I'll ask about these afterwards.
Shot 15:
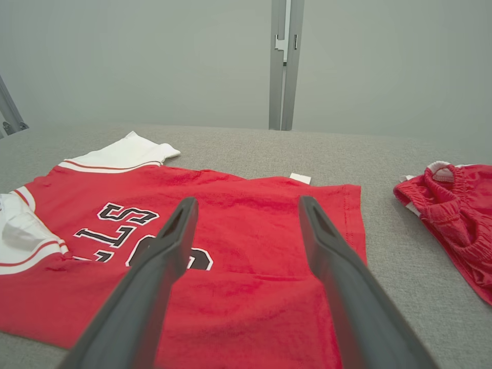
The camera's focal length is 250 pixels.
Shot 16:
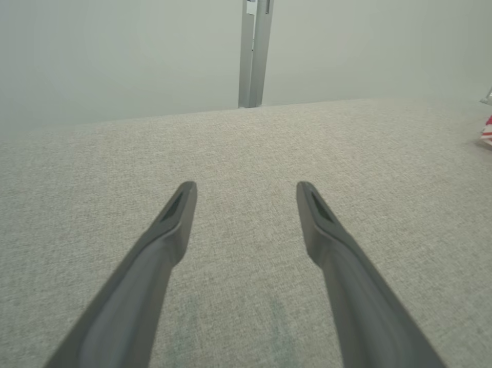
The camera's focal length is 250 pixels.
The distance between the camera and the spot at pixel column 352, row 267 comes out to seven centimetres.
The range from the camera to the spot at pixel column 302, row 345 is thirteen centimetres.
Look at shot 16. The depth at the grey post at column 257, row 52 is sixty-two centimetres.
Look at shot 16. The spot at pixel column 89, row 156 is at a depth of twenty-four centimetres.
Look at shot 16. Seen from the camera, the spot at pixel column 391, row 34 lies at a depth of seventy-two centimetres.
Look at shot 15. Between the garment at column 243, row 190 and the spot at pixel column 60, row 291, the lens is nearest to the spot at pixel column 60, row 291.
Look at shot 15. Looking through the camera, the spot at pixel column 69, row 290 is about twenty-two centimetres away.
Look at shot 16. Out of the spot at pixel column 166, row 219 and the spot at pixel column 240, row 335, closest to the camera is the spot at pixel column 166, row 219.
